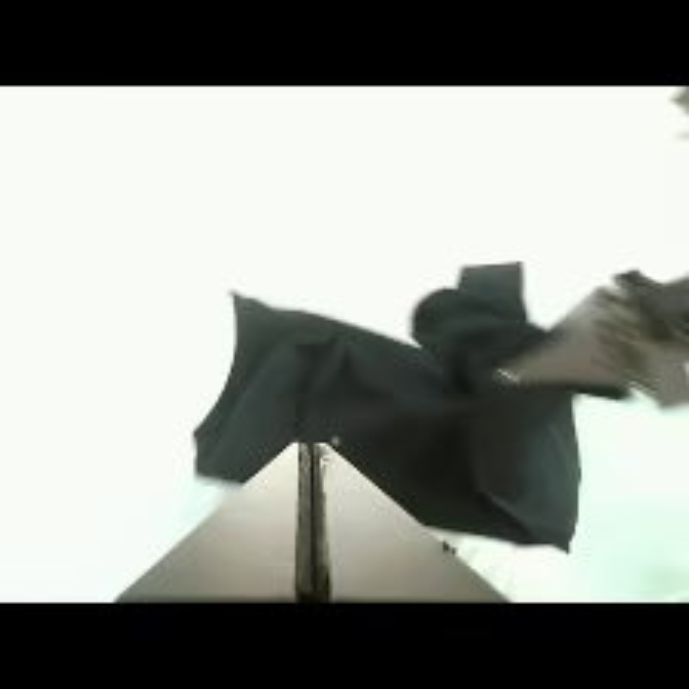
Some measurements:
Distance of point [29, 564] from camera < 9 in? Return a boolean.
False
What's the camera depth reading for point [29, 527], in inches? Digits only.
21
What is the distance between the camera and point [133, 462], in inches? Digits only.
22
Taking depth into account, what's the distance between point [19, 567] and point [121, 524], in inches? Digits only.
3
